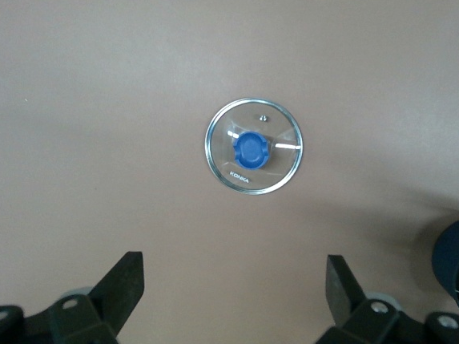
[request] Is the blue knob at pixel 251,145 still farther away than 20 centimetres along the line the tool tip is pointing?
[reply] yes
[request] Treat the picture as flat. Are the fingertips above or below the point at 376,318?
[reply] above
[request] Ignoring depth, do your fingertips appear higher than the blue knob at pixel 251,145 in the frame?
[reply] no
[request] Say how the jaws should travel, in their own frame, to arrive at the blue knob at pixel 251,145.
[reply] right by 0.4 centimetres, then up by 4.8 centimetres, then forward by 34.3 centimetres
